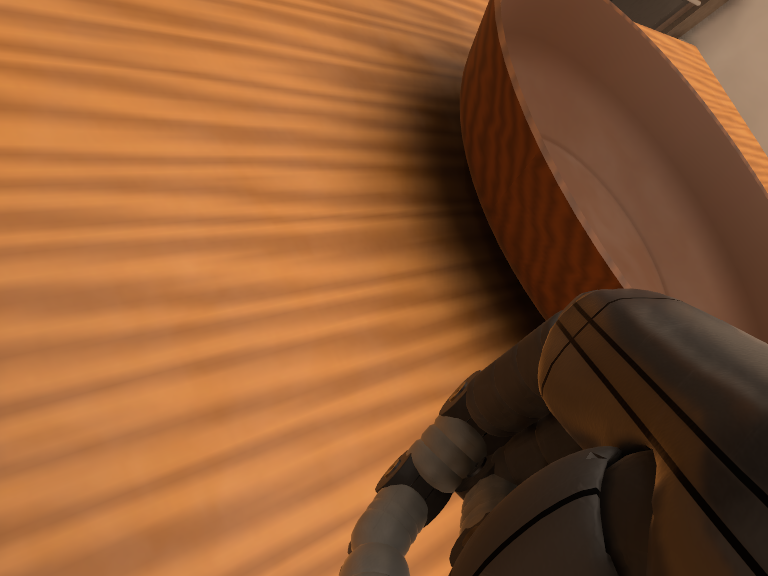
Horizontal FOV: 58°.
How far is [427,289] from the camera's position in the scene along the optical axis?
377 millimetres

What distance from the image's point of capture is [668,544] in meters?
0.06

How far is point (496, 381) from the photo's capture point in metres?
0.13

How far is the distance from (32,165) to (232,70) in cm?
13.1

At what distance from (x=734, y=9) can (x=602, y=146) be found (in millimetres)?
3052

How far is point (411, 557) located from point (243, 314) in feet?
0.40

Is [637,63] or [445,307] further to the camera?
[637,63]

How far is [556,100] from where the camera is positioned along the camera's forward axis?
1.885 ft

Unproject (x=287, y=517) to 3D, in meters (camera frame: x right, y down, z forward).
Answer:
(-0.036, 0.084, 0.256)

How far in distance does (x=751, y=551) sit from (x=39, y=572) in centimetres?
19.8

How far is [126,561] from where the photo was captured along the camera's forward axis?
213 mm

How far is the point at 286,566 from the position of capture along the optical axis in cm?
24.7

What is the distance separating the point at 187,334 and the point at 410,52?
0.31 metres

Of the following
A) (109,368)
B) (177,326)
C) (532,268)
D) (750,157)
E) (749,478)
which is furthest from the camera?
(750,157)

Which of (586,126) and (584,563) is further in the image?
(586,126)

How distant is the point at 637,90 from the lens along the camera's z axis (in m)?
0.61

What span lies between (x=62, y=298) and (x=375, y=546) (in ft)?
0.53

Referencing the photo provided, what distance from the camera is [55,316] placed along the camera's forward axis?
9.23 inches

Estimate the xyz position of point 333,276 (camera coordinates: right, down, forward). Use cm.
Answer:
(-2.4, -0.6, 33.3)

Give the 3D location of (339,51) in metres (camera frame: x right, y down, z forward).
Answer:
(-0.028, -0.147, 0.433)

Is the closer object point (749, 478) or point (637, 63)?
point (749, 478)

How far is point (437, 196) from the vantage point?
0.43m

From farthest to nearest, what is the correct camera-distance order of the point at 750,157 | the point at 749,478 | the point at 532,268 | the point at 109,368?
the point at 750,157, the point at 532,268, the point at 109,368, the point at 749,478
